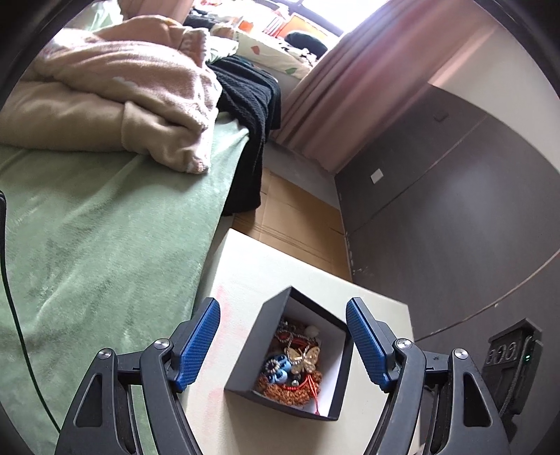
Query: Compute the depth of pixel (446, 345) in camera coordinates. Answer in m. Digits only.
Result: 0.524
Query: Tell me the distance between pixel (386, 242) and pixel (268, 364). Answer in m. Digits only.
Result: 0.982
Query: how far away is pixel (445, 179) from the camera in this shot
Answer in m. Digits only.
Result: 0.769
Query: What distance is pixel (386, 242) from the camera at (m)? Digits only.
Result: 1.000
